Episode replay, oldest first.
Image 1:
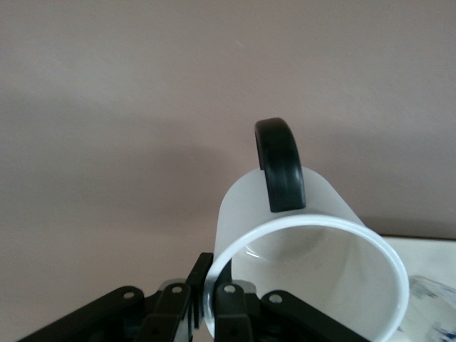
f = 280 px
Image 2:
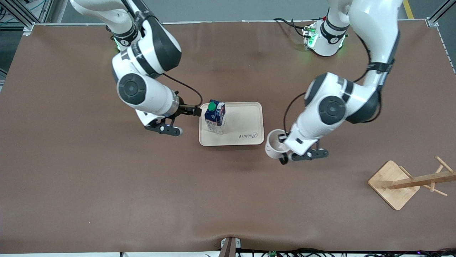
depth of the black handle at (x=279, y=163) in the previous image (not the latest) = 12 cm
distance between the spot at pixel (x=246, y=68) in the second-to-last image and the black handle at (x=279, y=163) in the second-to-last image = 22 cm
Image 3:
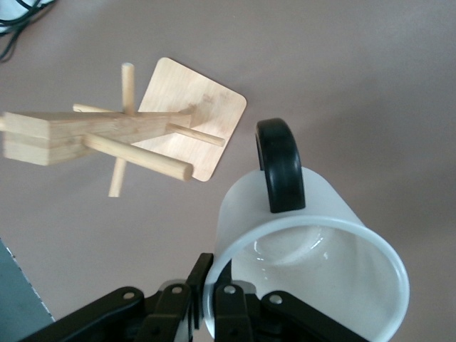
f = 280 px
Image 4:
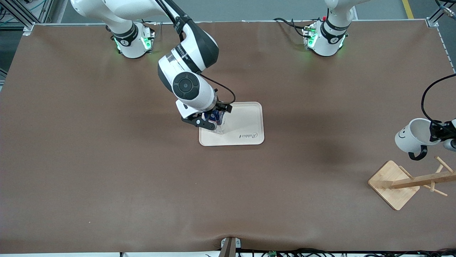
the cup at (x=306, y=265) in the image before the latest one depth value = 20 cm
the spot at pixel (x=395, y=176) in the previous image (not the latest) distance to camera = 46 cm
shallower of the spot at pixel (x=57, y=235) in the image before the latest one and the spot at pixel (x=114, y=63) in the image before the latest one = the spot at pixel (x=114, y=63) in the image before the latest one
